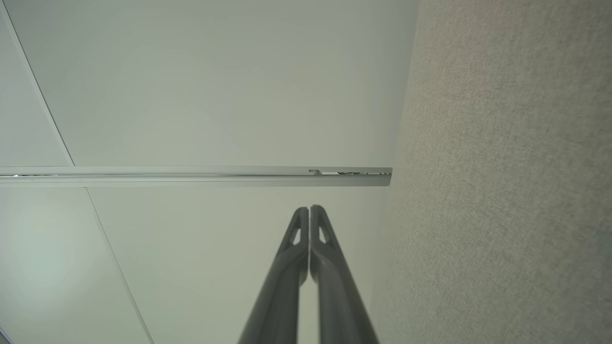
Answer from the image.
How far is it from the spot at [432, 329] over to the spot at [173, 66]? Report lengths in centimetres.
75.9 centimetres
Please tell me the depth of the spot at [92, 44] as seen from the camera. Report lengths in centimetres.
57.7 centimetres
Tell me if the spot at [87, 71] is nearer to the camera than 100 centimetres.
Yep
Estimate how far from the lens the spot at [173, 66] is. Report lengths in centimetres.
60.4 centimetres
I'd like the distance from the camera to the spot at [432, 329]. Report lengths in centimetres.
24.0 centimetres
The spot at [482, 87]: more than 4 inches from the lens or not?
Yep
